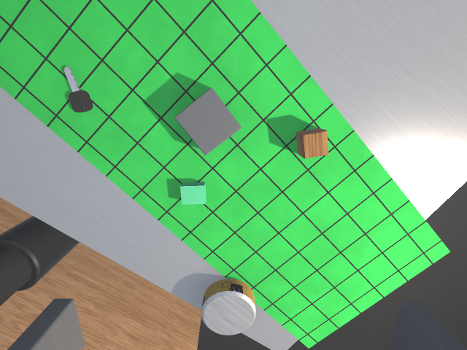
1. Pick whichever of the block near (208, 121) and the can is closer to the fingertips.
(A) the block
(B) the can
A
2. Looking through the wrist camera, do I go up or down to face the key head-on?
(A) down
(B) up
B
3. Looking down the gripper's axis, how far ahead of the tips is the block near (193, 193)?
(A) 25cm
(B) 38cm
A
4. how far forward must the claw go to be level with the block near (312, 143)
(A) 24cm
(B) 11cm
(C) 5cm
A
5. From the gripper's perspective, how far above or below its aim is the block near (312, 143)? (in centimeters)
2cm up.
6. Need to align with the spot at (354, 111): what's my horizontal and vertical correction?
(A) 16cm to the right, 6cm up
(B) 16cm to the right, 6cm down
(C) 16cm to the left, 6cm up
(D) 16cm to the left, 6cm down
A
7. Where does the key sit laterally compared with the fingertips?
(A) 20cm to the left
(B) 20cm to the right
A
